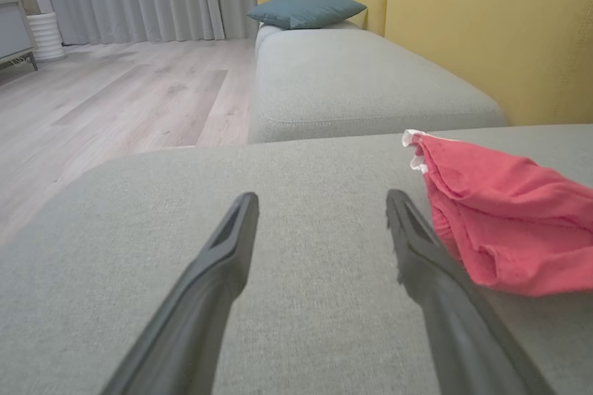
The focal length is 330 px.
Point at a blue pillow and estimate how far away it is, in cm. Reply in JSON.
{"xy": [309, 10], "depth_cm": 159.8}
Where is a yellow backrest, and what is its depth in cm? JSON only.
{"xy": [558, 16], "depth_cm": 60.4}
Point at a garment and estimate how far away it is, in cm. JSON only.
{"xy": [543, 236], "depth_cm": 20.9}
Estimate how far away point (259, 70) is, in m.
1.011
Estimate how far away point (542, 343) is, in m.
0.205
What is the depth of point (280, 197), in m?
0.338
